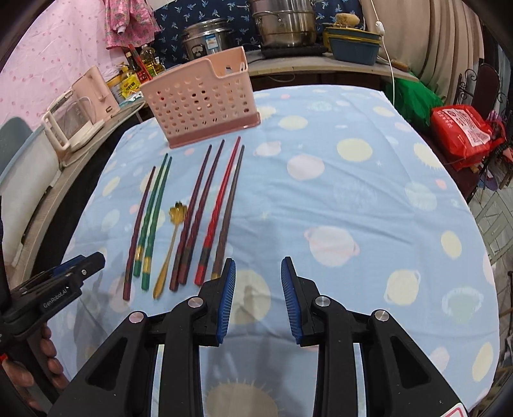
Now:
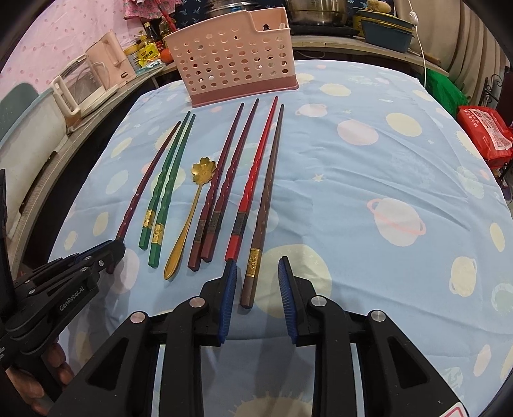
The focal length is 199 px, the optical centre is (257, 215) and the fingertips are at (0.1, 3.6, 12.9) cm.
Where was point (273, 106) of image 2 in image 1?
[235, 148]
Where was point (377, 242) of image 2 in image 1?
[312, 265]
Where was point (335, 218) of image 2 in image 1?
[276, 248]
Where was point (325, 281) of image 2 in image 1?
[266, 297]
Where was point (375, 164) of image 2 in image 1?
[317, 196]
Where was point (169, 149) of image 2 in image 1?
[150, 193]
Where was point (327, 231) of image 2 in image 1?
[270, 259]
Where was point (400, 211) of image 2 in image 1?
[335, 237]
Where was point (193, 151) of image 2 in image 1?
[170, 195]
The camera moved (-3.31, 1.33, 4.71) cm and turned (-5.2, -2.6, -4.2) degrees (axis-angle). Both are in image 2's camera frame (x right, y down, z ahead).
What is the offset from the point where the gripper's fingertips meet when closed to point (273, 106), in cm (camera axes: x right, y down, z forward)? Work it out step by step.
In image 1: (235, 148)
Lens distortion: too large to triangulate
Depth ≈ 23.7 cm
Right of the camera ≈ 2.1 cm
Down from the camera ≈ -14.6 cm
Offset = (right, down, depth) - fingertips = (2.1, -14.6, 23.7) - (0.1, 3.6, 12.9) = (2.0, -18.2, 10.8) cm
Between the fingers? no
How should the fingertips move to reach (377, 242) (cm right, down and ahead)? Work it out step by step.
In image 1: (312, 265)
Lens distortion: too large to triangulate
Depth ≈ 12.1 cm
Right of the camera ≈ 8.4 cm
Down from the camera ≈ 1.8 cm
Offset = (right, down, depth) - fingertips = (8.4, 1.8, 12.1) - (0.1, 3.6, 12.9) = (8.3, -1.8, -0.8) cm
Between the fingers? no
